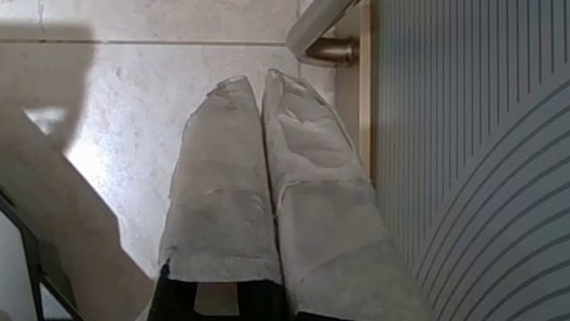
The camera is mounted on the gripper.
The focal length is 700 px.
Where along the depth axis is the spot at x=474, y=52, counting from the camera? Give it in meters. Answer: approximately 0.436 meters
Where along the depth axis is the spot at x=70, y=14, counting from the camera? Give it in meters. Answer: approximately 0.698 meters
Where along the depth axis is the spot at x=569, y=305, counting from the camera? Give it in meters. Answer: approximately 0.336 meters
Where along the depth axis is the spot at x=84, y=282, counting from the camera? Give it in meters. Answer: approximately 0.703 meters
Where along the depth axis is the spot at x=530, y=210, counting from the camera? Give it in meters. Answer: approximately 0.371 meters
